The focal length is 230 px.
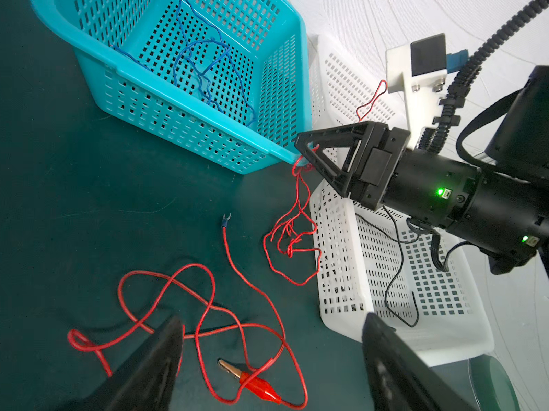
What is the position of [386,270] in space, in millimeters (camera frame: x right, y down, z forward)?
(218, 119, 459)

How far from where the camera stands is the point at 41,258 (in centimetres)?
18.1

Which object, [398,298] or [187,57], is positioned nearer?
[187,57]

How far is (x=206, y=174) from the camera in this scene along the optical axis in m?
0.302

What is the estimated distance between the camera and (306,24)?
18.15 inches

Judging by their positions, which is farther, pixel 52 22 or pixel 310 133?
pixel 310 133

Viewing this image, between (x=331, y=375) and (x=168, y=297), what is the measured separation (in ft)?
0.749

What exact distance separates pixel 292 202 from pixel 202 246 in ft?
0.555

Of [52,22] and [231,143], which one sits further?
[231,143]

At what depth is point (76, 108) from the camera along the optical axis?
0.771 feet

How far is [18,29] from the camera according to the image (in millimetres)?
228

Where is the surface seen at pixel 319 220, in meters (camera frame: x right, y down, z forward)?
(0.071, 0.021, 0.368)

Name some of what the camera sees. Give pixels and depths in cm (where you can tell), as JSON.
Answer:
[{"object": "red clip", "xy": [259, 386], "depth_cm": 23.3}, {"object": "black cable", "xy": [402, 255]}, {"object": "thin red wire", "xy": [227, 245]}, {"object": "thick red lead", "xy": [191, 265], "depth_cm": 24.0}]

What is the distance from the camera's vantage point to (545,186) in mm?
160

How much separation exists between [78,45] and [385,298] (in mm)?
497

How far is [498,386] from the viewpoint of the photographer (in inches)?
12.71

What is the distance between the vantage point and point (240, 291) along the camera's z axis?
0.271m

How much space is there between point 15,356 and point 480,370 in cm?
50.6
